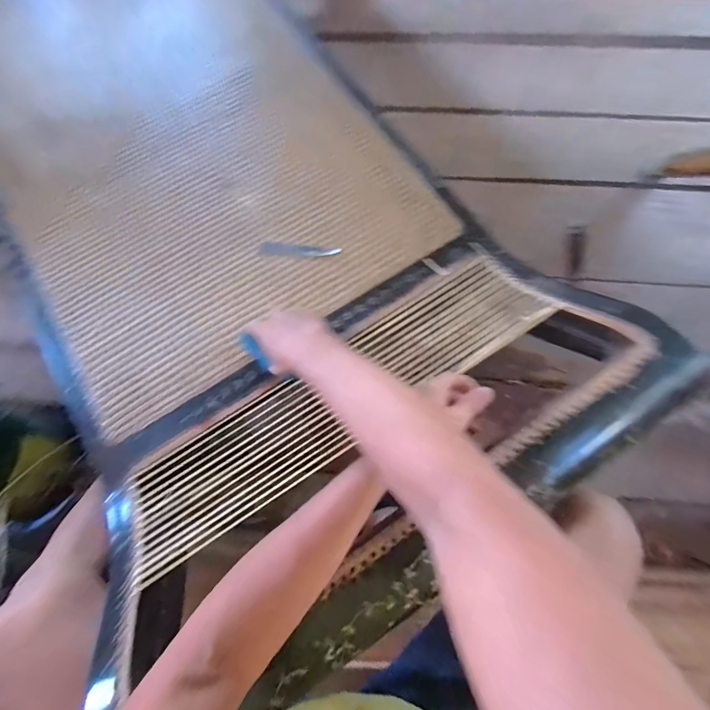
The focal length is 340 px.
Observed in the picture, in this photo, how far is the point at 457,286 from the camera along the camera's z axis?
0.574 m

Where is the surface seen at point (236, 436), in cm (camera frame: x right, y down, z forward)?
(-18.1, 12.5, 52.1)

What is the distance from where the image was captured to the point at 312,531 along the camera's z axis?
31.5 cm

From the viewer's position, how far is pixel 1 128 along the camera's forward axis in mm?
871

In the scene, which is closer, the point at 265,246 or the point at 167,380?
the point at 167,380

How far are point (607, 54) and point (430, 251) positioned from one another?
0.962 meters

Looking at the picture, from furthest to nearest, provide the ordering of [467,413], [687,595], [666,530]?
[666,530] > [687,595] > [467,413]

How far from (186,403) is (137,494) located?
0.144 metres

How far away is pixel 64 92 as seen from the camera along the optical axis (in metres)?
1.003

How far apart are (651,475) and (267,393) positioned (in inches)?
36.50

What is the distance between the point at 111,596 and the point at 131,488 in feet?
0.441

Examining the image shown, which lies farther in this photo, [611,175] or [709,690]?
[611,175]

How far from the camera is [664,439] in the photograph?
841mm

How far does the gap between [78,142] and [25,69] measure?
19.1 centimetres

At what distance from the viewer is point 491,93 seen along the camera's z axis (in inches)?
44.52

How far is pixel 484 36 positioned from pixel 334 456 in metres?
1.300

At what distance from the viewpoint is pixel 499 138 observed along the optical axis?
1204mm

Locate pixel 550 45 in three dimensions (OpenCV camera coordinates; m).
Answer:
(0.574, -0.909, 1.001)

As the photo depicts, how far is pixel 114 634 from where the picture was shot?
0.380 m

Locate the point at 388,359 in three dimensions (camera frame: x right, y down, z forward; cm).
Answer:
(5.2, 0.7, 52.9)

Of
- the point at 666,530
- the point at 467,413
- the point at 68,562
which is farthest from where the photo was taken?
the point at 666,530

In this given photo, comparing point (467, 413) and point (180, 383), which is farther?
point (180, 383)

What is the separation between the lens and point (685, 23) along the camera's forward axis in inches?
33.47
